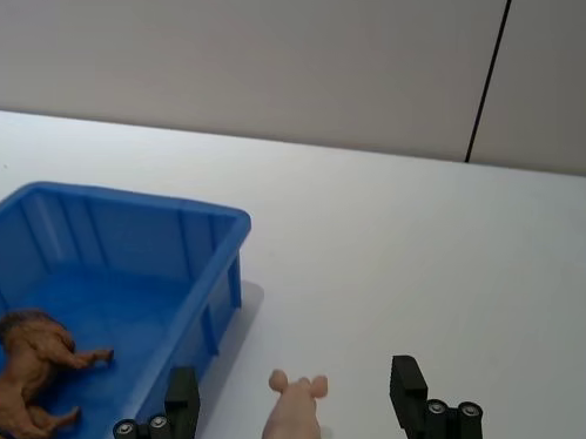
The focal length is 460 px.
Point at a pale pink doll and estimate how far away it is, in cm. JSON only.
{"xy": [294, 425], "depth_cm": 21.9}
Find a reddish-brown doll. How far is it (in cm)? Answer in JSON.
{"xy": [26, 385], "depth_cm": 25.8}
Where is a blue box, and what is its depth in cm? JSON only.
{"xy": [132, 201], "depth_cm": 32.9}
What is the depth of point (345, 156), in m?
0.522
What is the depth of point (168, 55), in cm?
53.2
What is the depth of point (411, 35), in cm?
46.1
